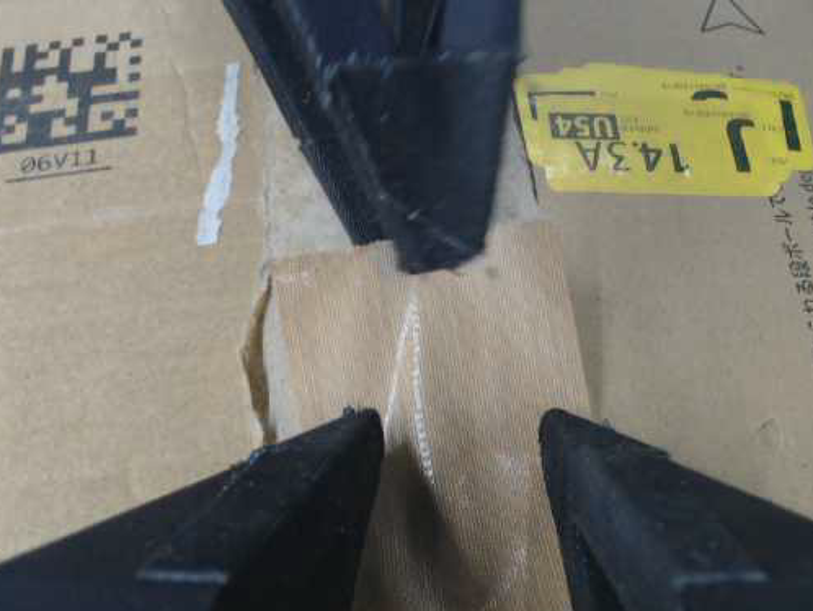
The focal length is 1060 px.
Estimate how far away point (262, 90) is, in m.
0.219
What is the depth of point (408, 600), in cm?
16.6
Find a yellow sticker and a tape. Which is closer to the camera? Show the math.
Yellow sticker: pixel (663, 133), depth ≈ 20.8 cm
Tape: pixel (453, 378), depth ≈ 16.1 cm
Depths: 16.1 < 20.8
Closer to the camera: tape
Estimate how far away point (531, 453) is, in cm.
17.3
